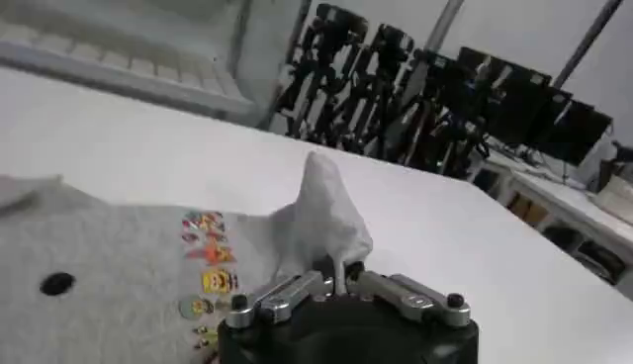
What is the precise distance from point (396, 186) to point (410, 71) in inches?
41.85

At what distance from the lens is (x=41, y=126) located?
1.099 ft

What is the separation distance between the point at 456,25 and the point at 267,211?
75.06 inches

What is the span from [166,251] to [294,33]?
2.186ft

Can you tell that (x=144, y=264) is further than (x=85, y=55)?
No

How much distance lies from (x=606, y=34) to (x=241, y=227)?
9.864 feet

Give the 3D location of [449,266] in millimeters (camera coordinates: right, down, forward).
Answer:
(168, 102, 413)

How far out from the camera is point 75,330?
6.98 inches

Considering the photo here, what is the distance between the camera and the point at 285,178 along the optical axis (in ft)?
1.470

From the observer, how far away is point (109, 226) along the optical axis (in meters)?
0.248

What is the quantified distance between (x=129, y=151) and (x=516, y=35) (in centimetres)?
235.5

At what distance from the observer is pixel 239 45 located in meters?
1.137

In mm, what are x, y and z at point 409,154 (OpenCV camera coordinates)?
(388, -132, 1371)

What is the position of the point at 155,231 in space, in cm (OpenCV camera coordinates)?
(-13.0, 3.7, 26.1)

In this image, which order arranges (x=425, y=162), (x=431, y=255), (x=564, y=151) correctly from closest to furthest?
1. (x=431, y=255)
2. (x=425, y=162)
3. (x=564, y=151)

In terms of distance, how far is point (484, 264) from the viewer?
1.495 ft

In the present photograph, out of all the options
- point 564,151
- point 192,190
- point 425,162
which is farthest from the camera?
point 564,151

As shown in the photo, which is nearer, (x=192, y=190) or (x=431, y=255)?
(x=192, y=190)

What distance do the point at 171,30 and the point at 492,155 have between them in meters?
1.498

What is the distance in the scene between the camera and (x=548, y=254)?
23.57 inches

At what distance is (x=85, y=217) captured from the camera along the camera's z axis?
24.7cm

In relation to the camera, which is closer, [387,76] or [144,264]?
[144,264]

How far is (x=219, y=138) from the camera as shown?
477 millimetres
